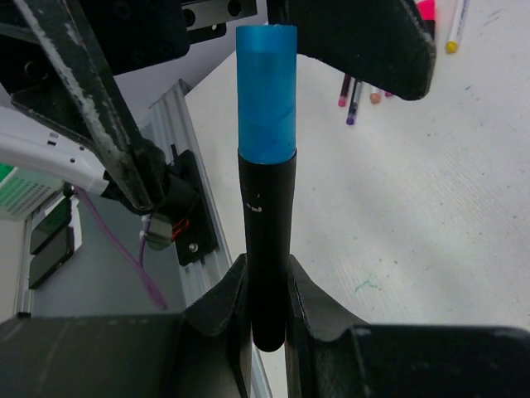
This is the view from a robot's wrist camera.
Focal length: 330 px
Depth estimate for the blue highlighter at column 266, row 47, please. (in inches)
approx. 2.7 inches
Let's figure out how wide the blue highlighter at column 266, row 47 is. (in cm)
approx. 1.4 centimetres
